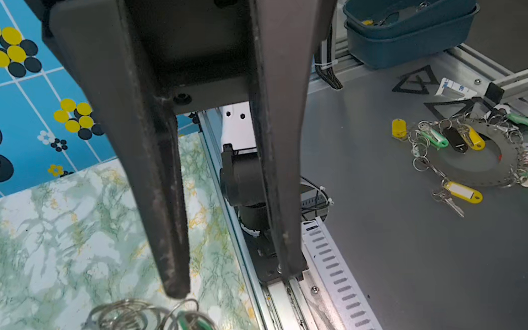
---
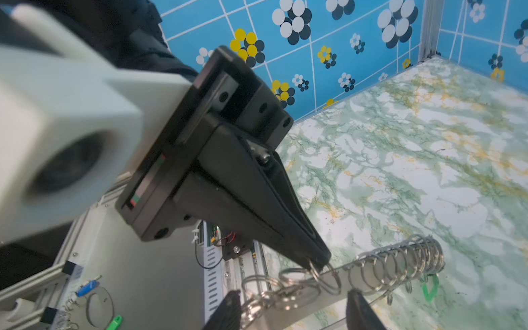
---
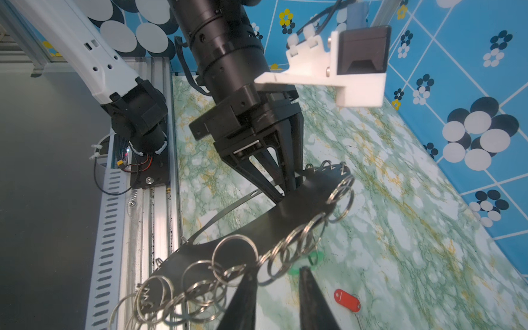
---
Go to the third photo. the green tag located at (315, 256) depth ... 15 inches
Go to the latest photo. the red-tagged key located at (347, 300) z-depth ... 14 inches
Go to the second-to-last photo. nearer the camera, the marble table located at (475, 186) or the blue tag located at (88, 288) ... the marble table
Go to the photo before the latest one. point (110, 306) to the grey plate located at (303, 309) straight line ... 24 inches
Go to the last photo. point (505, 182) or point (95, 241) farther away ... point (505, 182)
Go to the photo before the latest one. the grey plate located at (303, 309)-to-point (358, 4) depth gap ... 21 inches
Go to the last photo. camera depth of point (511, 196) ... 17 inches
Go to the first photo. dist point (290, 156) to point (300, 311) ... 16 inches
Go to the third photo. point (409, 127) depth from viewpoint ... 25 inches
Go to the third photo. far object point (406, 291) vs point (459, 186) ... point (459, 186)
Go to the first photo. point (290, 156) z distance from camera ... 4 inches
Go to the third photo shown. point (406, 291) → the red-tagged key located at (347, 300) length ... 5 inches
